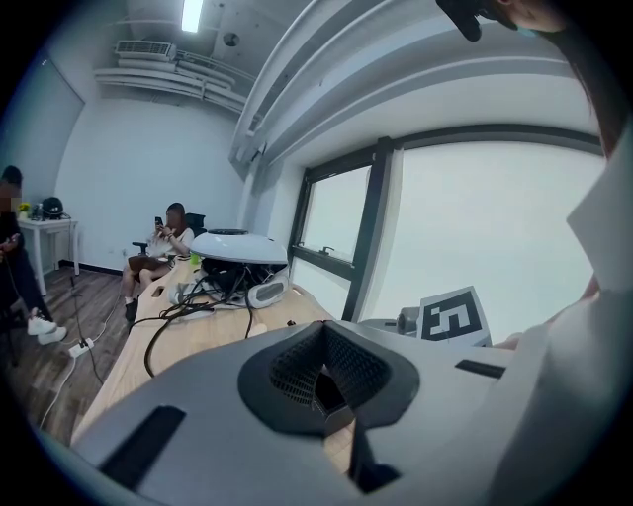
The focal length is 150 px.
The distance from the camera to the table near [198, 336] comes out to 1.0 feet.
distance from the table near [198, 336] to point [189, 167] is roughly 7.7 feet
Seen from the camera, point [314, 251] lies at a depth of 4.3 feet.
